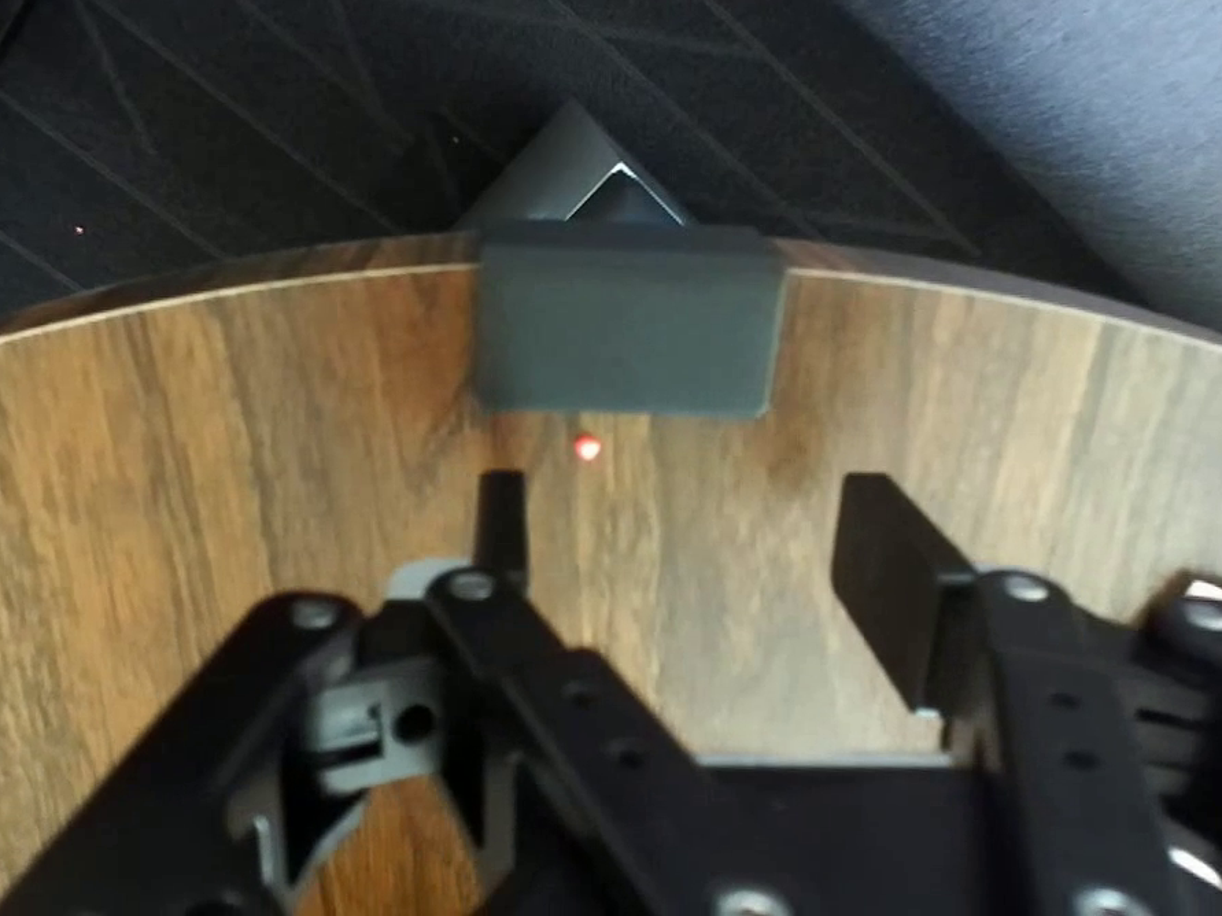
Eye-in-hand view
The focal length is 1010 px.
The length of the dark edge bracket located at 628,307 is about 5.0 centimetres.
